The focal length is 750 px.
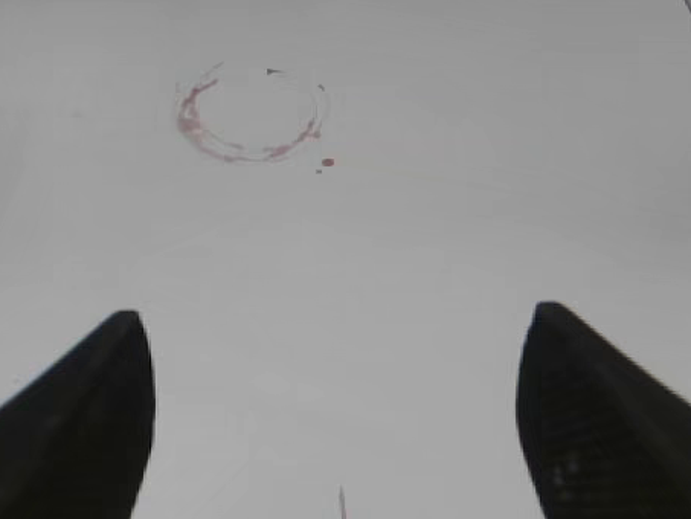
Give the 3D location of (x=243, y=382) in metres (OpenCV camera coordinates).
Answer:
(-0.047, 0.056, 0.347)

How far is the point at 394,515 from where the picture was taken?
0.319 m

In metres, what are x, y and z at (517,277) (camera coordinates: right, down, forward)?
(0.090, 0.009, 0.391)

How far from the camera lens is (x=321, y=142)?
436 mm

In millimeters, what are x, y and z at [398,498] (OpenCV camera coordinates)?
(22, 100, 323)

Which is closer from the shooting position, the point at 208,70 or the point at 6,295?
the point at 6,295

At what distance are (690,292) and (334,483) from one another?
0.211m

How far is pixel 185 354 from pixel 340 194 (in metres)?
0.124

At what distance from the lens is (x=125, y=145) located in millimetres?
424

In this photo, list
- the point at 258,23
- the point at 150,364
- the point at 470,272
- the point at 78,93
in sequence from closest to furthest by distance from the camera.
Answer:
the point at 150,364
the point at 470,272
the point at 78,93
the point at 258,23

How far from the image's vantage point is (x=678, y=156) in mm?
449

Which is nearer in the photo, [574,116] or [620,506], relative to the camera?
[620,506]

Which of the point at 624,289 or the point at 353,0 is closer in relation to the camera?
the point at 624,289

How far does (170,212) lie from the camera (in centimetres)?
39.9

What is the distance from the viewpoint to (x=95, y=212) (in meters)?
0.396

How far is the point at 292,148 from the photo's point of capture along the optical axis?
17.00 inches

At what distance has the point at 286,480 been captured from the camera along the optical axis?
12.77 inches

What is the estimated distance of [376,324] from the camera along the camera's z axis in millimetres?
369

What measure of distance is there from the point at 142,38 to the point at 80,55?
0.040 metres

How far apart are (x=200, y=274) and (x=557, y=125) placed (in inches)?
9.30

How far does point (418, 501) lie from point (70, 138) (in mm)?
273

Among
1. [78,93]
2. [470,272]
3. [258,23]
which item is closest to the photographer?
[470,272]

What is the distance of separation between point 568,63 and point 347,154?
174mm
